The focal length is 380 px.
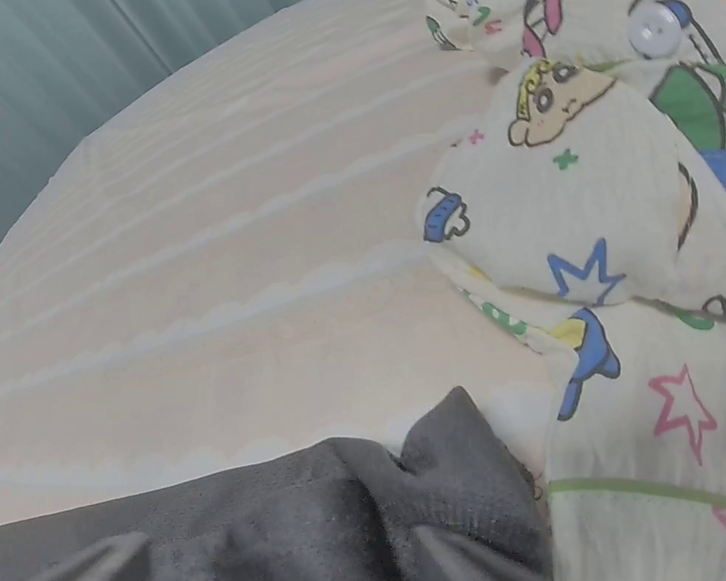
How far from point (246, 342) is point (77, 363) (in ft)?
0.456

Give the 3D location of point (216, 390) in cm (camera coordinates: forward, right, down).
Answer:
(15.1, -6.2, 4.2)

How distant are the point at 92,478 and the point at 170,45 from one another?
150.4 centimetres

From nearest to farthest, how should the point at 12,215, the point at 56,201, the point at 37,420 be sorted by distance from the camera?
the point at 37,420 → the point at 56,201 → the point at 12,215

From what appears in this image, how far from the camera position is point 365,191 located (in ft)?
0.659

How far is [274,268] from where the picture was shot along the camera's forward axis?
188mm

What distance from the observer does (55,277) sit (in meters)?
0.315

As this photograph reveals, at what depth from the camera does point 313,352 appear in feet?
0.484

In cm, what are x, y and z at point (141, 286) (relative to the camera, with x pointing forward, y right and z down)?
(22.7, -14.6, -0.6)

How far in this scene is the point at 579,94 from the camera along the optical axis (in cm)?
10.9

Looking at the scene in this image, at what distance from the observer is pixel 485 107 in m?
0.210

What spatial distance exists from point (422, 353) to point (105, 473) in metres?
0.152

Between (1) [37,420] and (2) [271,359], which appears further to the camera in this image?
(1) [37,420]

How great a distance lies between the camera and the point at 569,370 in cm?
10.1

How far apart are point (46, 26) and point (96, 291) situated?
1.554m

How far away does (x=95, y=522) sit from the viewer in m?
0.112

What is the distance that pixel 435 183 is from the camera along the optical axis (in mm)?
142

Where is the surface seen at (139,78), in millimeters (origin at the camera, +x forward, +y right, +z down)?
(1215, -797, -843)

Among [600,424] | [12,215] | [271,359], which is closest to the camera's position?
[600,424]

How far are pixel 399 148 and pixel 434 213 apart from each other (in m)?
0.104

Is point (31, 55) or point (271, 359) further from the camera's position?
point (31, 55)

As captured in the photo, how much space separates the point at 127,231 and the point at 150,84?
133.4 cm

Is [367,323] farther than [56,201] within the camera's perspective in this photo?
No
